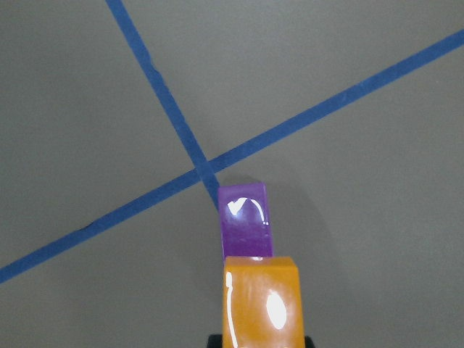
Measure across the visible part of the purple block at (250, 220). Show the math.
Real span ≈ 3.0 cm
Endpoints: (220, 223), (269, 219)
Apparent span = sqrt((269 - 220)^2 + (223 - 219)^2) = 49 px
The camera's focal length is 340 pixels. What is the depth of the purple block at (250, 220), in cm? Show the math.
Depth = focal length * real span / apparent span = 340 * 3.0 / 49 = 20.8 cm
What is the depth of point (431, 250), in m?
0.229
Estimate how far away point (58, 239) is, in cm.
24.3
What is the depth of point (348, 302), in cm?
23.2
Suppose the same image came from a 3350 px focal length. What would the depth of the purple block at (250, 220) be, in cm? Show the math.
Depth = focal length * real span / apparent span = 3350 * 3.0 / 49 = 205.1 cm
